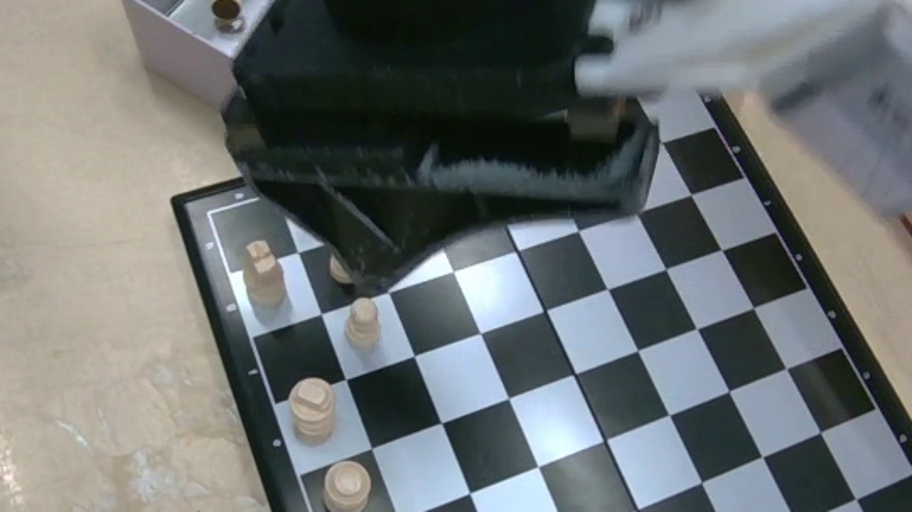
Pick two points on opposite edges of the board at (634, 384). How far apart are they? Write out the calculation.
True span: about 28.0 cm
Endpoints: (273, 507), (846, 313)
Span in the image = sqrt((846 - 273)^2 + (507 - 313)^2) = 605 px
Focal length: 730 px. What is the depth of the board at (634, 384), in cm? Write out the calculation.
Distance = focal length * true span / span in the image = 730 * 28.0 / 605 = 33.8 cm
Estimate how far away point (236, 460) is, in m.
0.316
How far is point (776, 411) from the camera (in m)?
0.328
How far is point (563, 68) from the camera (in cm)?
13.6
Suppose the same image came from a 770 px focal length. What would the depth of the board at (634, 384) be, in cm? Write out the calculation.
Distance = focal length * true span / span in the image = 770 * 28.0 / 605 = 35.6 cm
